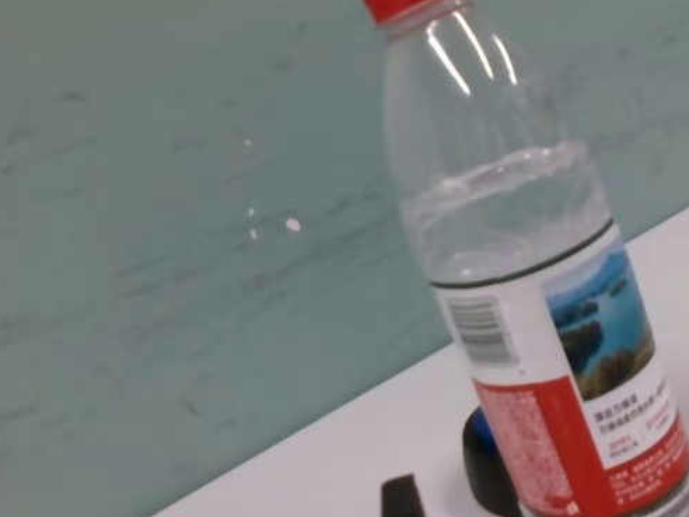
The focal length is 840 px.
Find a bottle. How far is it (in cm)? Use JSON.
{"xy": [514, 236], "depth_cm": 25.2}
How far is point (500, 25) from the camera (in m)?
0.59
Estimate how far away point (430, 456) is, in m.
0.46
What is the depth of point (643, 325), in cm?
27.7
